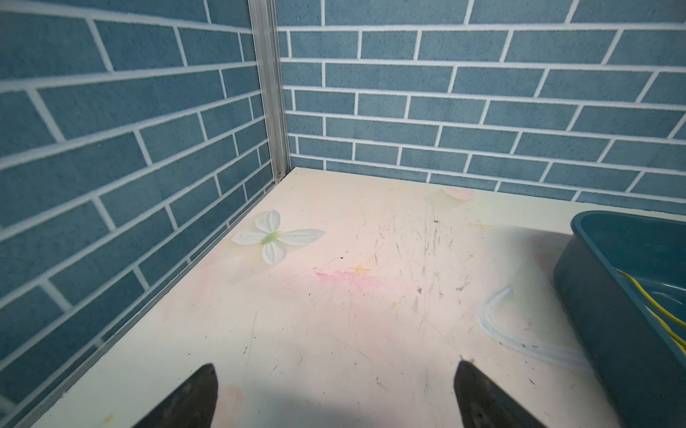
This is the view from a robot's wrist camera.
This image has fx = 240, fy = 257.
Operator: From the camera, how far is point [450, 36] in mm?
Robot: 361
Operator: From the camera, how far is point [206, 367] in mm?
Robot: 89
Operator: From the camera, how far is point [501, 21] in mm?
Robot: 338
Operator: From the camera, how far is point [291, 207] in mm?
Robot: 377
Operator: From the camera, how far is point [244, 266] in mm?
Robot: 278
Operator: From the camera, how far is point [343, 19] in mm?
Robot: 388
